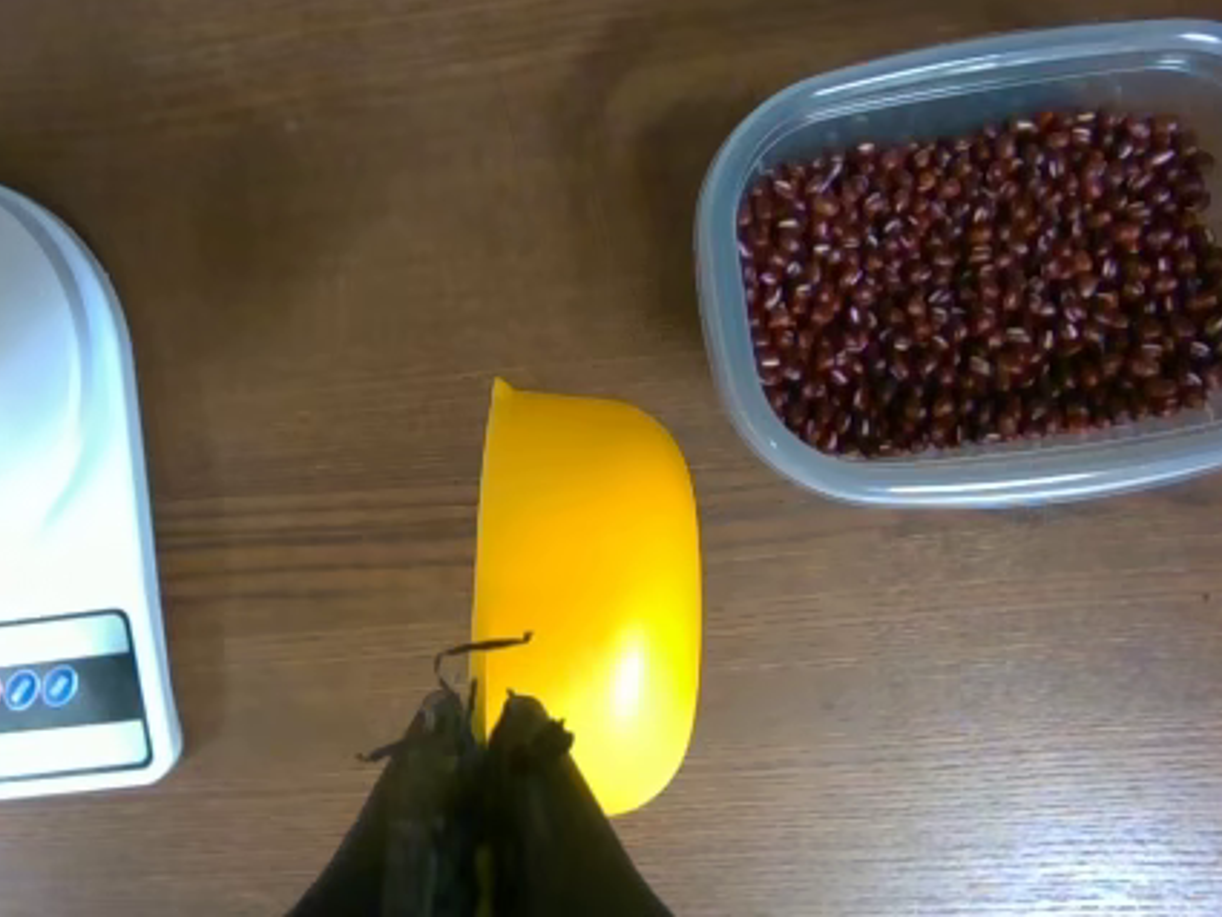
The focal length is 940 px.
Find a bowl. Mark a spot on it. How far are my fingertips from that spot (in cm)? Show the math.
Where the fingertips would meet: pixel (490, 740), depth ≈ 9.5 cm
Bowl: pixel (1200, 70), depth ≈ 24.4 cm
Forward = object depth − fingertip depth = 24.4 − 9.5 = 14.9 cm
Right of the fingertips ≈ 18.7 cm
Down from the fingertips ≈ -12.1 cm
Straight-line distance = √(forward² + right² + down²) = √(14.9² + 18.7² + (-12.1)²) = 26.8 cm
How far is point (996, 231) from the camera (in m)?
0.274
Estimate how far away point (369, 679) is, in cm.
32.7
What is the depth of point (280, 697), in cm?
33.0
